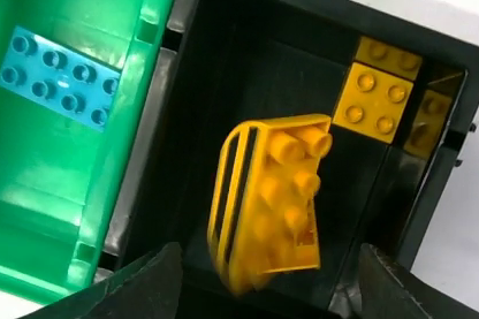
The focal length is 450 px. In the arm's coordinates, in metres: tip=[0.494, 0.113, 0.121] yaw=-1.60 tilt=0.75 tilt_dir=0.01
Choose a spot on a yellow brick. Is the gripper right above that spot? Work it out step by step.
Yellow brick: at (270, 189)
Where the gripper would land: (278, 222)
Offset right in the image ≈ -0.003 m
Offset up in the image ≈ 0.016 m
Image right, in the arm's axes = (cos(yaw), sin(yaw)) = (cos(-1.60), sin(-1.60)) = (-0.029, -1.000)
Image up, in the arm's axes = (-sin(yaw), cos(yaw)) = (1.000, -0.029)
Move = offset right × image right + offset up × image up = -0.003 × (-0.029, -1.000) + 0.016 × (1.000, -0.029) = (0.016, 0.003) m
Target = tip + move = (0.494, 0.113) + (0.016, 0.003) = (0.510, 0.116) m
Distance to move = √(0.016² + 0.003²) = 0.016 m
Lined up (within 0.02 m)? 0.016 < 0.02, so yes
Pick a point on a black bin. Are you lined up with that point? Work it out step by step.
Black bin: at (253, 10)
Where the gripper would land: (278, 222)
Offset right in the image ≈ -0.010 m
Offset up in the image ≈ 0.091 m
Image right, in the arm's axes = (cos(yaw), sin(yaw)) = (cos(-1.60), sin(-1.60)) = (-0.029, -1.000)
Image up, in the arm's axes = (-sin(yaw), cos(yaw)) = (1.000, -0.029)
Move = offset right × image right + offset up × image up = -0.010 × (-0.029, -1.000) + 0.091 × (1.000, -0.029) = (0.091, 0.007) m
Target = tip + move = (0.494, 0.113) + (0.091, 0.007) = (0.585, 0.120) m
Distance to move = √(0.091² + 0.007²) = 0.091 m
Lined up (within 0.02 m)? 0.091 ≥ 0.02, so no
